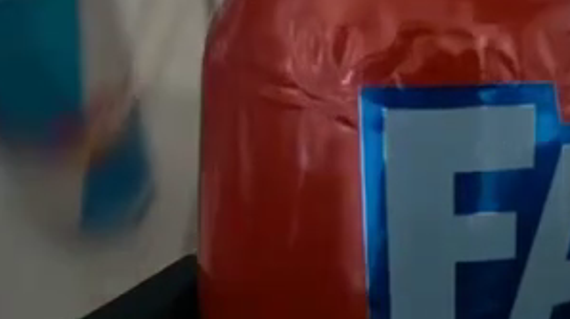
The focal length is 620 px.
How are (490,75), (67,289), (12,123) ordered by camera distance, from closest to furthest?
(490,75), (12,123), (67,289)

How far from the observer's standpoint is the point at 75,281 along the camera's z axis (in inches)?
9.27

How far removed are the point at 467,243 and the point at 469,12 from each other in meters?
0.025

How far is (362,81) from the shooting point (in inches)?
2.65

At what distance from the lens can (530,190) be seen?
6.6 centimetres

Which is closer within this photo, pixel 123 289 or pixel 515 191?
pixel 515 191

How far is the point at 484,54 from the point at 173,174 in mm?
210

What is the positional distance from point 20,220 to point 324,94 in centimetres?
20.8

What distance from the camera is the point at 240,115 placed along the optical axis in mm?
77

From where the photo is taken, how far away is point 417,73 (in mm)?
66

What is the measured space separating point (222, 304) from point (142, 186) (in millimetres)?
163

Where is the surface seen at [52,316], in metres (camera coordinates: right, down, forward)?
(-0.082, 0.056, 0.228)

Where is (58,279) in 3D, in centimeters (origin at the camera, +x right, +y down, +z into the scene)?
(-8.2, 4.4, 23.5)

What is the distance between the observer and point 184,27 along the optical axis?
14.43 inches

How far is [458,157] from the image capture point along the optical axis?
0.066 meters

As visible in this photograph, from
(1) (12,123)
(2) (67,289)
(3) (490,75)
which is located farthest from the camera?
(2) (67,289)

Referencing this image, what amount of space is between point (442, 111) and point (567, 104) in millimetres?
14

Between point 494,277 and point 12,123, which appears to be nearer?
point 494,277

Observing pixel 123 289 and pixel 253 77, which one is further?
pixel 123 289

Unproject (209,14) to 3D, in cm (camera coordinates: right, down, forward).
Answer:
(-4.3, -8.5, 37.4)

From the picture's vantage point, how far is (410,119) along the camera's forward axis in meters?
0.066

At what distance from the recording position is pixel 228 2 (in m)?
0.083
